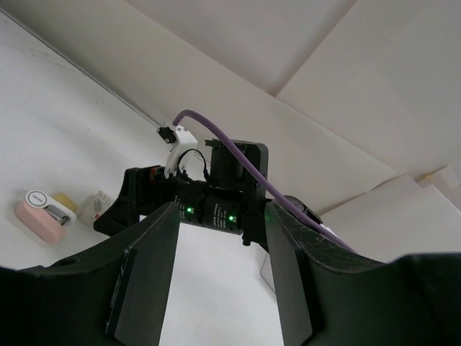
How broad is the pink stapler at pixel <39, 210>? Something like 58 mm.
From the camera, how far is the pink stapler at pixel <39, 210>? It's 338 mm away.
